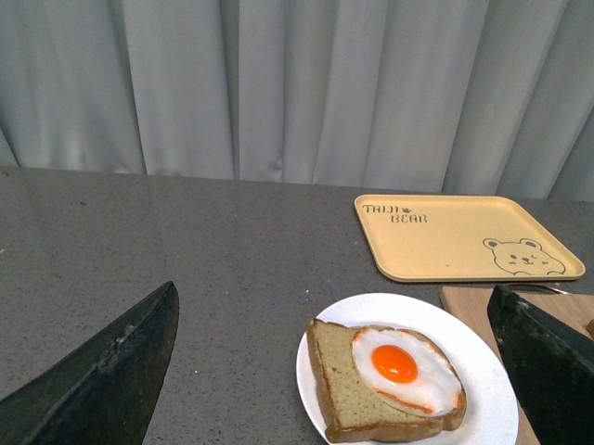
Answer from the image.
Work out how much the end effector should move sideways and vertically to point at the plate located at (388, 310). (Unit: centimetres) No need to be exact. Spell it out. right: ten centimetres and down: twenty-three centimetres
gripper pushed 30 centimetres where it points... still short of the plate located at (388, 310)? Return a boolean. false
